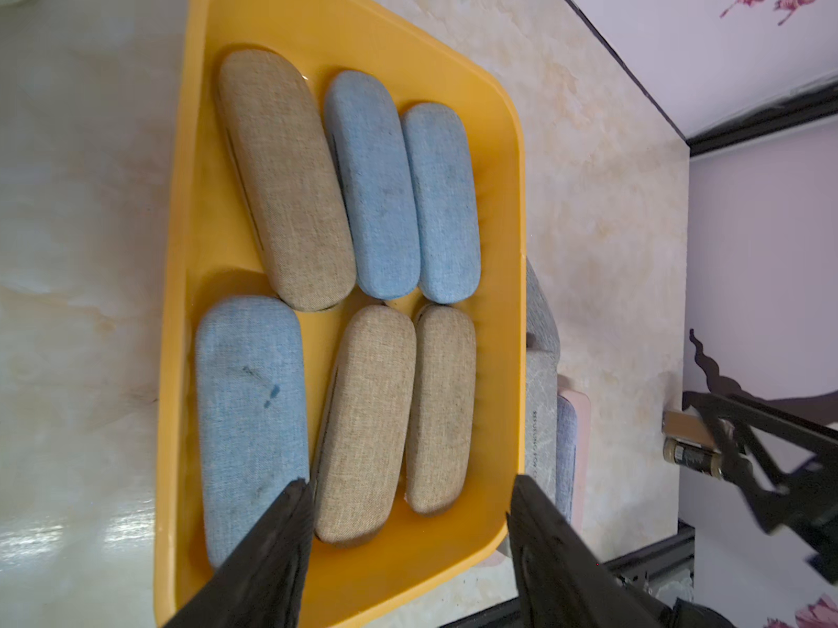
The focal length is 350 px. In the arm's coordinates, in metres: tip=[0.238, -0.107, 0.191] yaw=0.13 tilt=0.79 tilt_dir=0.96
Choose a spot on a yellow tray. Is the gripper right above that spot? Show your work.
Yellow tray: pixel (331, 35)
Spot straight below the gripper: (276, 412)
Offset right in the picture ≈ 0.027 m
Offset up in the picture ≈ 0.228 m
Picture right, in the arm's axes = (cos(yaw), sin(yaw)) = (cos(0.13), sin(0.13)) = (0.992, 0.130)
Picture up, in the arm's axes = (-sin(yaw), cos(yaw)) = (-0.130, 0.992)
Move = offset right · picture right + offset up · picture up = 0.027 · (0.992, 0.130) + 0.228 · (-0.130, 0.992) = (-0.003, 0.230) m
New position = tip + move = (0.238, -0.107) + (-0.003, 0.230) = (0.235, 0.123) m
Distance to move = √((-0.003)² + 0.230²) = 0.230 m
Lined up (within 0.02 m)? 0.230 ≥ 0.02, so no
